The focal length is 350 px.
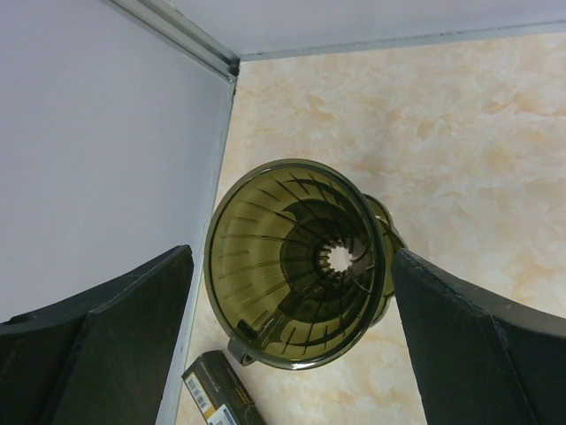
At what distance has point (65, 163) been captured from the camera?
359 millimetres

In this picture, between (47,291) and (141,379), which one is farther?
(47,291)

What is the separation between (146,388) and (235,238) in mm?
110

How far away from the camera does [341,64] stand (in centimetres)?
40.5

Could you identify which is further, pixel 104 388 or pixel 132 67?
pixel 132 67

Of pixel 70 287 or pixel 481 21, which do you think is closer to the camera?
pixel 481 21

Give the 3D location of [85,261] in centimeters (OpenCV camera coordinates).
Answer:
(-23.3, 5.6, 39.4)

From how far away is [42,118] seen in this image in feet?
1.10

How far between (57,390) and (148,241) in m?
0.42

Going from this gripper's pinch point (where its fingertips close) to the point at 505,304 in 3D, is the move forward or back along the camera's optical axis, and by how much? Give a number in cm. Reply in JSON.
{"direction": "back", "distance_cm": 6.3}

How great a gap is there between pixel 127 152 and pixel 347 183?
1.125 feet

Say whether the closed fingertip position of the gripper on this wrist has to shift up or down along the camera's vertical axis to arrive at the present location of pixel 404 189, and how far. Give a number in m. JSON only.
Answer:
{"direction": "up", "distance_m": 0.044}

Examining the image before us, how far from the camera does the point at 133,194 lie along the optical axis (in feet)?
1.41

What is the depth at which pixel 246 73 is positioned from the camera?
0.48 metres

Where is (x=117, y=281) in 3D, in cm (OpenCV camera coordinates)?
(-5.1, 2.0, 10.3)

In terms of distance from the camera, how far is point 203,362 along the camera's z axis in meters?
0.41

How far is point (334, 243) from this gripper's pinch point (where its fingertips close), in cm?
9.3

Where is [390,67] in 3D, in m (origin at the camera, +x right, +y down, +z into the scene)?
(0.112, -0.158, 0.374)

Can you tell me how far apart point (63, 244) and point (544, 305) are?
1.533ft

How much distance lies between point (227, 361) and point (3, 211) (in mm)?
297

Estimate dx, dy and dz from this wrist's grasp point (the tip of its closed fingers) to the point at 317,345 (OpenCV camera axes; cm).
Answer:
(1.4, 4.6, 2.1)

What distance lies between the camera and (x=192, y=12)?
41.2cm

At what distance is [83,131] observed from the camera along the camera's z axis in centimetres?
36.9

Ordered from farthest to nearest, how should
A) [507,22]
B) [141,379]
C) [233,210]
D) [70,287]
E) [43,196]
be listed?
[70,287]
[43,196]
[507,22]
[233,210]
[141,379]

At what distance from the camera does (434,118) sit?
13.59 inches

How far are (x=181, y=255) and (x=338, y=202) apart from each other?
0.09 metres

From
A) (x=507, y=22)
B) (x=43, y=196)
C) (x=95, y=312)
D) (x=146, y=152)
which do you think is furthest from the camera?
(x=146, y=152)
